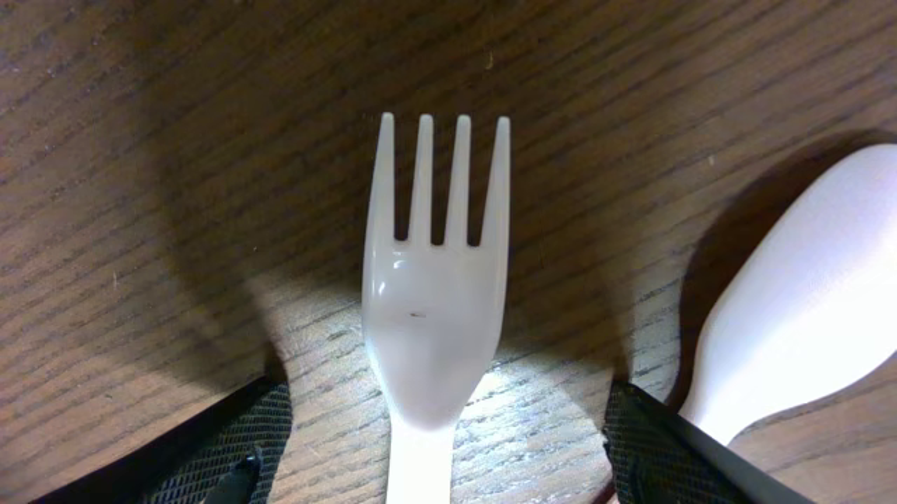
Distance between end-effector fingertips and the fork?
30 millimeters
